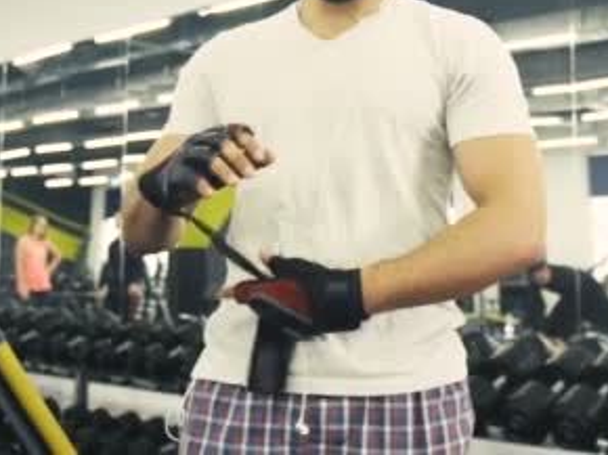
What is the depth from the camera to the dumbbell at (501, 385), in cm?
330.5
